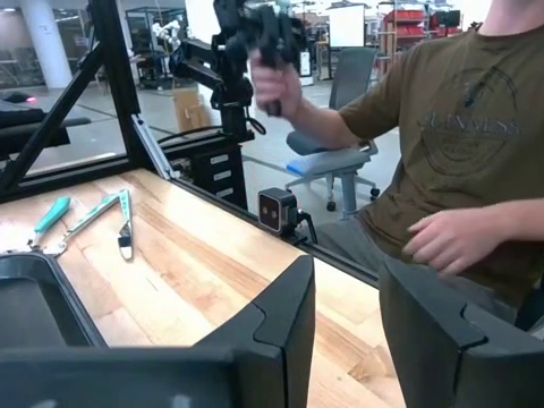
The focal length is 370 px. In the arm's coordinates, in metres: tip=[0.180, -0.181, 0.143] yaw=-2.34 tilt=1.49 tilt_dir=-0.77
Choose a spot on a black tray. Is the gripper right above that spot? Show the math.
Black tray: at (14, 305)
Where the gripper would land: below the image
Offset right in the image: about -0.305 m
Offset up in the image: about 0.185 m
Image right, in the arm's axes = (cos(yaw), sin(yaw)) = (cos(-2.34), sin(-2.34)) = (-0.696, -0.718)
Image up, in the arm's axes = (-sin(yaw), cos(yaw)) = (0.718, -0.696)
Move = offset right * image right + offset up * image up = -0.305 * (-0.696, -0.718) + 0.185 * (0.718, -0.696) = (0.345, 0.090) m
Goal = tip + move = (0.180, -0.181) + (0.345, 0.090) = (0.525, -0.091) m
Distance to move = sqrt(0.345^2 + 0.090^2) = 0.357 m
Lined up (within 0.02 m)? 0.357 >= 0.02, so no
